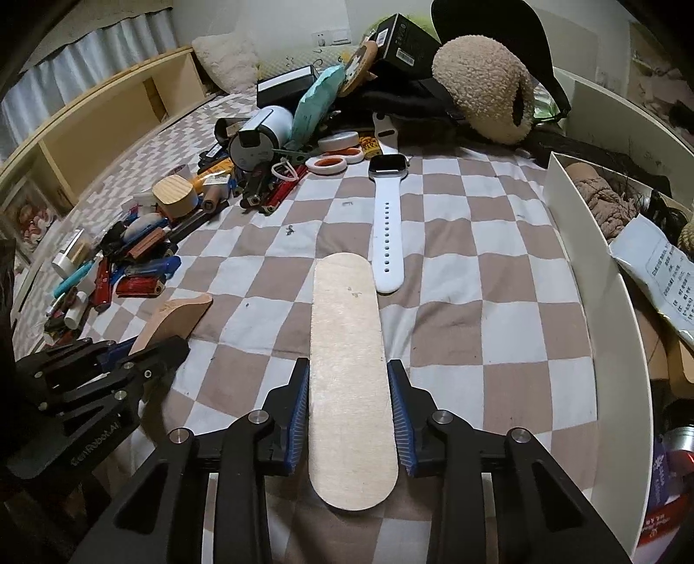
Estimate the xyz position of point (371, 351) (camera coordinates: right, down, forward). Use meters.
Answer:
(0.010, 0.023, 0.116)

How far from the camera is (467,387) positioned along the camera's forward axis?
0.377 ft

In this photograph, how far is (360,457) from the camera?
87mm

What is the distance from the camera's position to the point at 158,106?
0.720 meters

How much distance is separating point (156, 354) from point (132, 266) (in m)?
0.164

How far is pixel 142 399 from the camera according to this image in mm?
129

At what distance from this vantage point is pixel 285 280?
17.4cm

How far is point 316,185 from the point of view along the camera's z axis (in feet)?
0.806

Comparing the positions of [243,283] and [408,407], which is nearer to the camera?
[408,407]

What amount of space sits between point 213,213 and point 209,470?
0.265 meters

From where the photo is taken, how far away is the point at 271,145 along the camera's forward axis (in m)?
0.261

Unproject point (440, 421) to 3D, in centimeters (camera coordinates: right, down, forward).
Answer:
(2.8, 3.8, 7.4)

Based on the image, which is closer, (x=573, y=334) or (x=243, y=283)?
(x=573, y=334)

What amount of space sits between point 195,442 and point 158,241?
9.59 inches

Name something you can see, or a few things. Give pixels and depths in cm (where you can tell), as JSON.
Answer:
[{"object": "plush toy", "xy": [482, 91], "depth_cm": 19.8}, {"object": "white smartwatch", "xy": [388, 217], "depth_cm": 19.5}, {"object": "flat pale wooden board", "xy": [347, 347], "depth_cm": 11.7}, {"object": "white container", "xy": [607, 304]}]

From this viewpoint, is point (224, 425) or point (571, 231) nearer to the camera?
point (224, 425)

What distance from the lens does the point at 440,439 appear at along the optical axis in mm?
69

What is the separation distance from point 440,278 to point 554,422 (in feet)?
0.351
